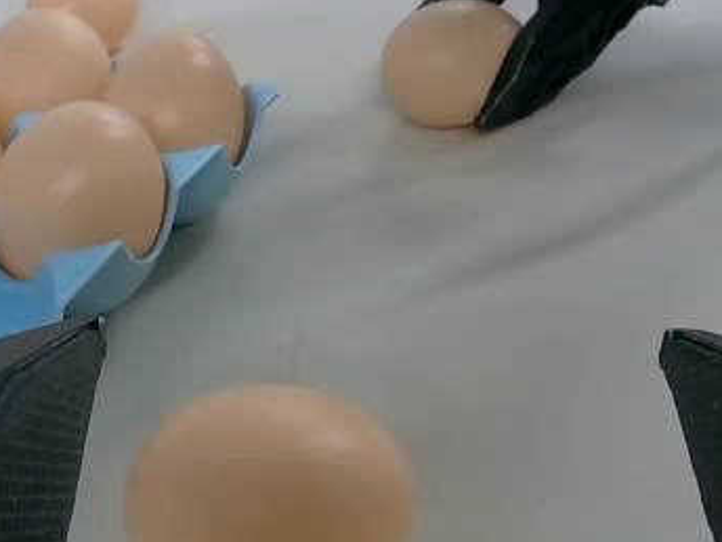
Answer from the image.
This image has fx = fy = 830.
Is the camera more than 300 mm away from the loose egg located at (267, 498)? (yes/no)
no
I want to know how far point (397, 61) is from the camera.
271 mm
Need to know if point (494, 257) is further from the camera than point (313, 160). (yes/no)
no
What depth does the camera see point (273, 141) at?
274 mm
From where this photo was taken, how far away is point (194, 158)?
218 mm
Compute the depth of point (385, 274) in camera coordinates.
220 mm
